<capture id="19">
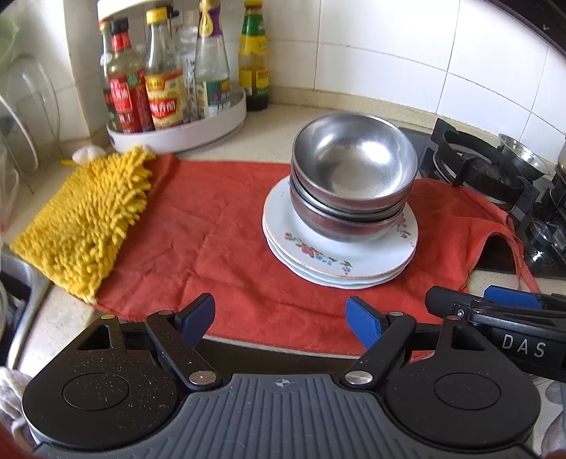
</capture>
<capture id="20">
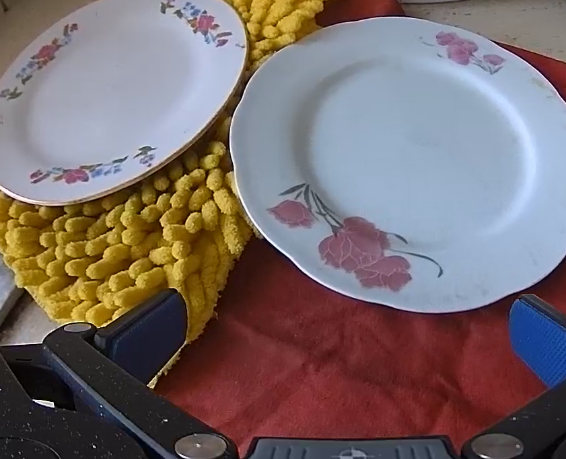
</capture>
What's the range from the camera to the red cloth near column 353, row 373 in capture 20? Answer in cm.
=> ~19.1 centimeters
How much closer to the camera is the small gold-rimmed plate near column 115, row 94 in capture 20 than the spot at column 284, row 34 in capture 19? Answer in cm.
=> 20.4 centimeters
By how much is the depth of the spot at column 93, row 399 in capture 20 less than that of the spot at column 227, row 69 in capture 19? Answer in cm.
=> 29.7 centimeters
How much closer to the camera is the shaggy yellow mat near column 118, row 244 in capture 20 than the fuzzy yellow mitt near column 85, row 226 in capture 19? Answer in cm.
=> 7.0 centimeters
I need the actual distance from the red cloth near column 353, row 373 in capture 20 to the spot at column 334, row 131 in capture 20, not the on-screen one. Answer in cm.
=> ~11.6 centimeters
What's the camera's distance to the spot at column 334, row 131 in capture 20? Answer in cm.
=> ~24.1 centimeters
